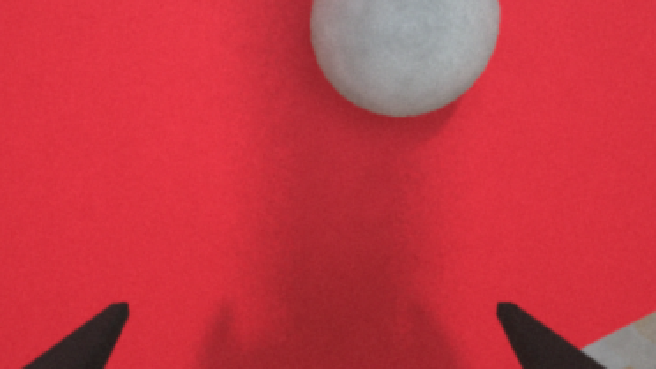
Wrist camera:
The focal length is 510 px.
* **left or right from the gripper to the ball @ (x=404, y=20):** right
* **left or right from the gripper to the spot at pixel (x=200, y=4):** left
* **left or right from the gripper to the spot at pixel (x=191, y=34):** left
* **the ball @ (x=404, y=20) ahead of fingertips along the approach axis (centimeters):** 5.8
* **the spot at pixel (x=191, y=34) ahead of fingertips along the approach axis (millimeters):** 135
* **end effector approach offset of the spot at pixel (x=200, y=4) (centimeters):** 13.5
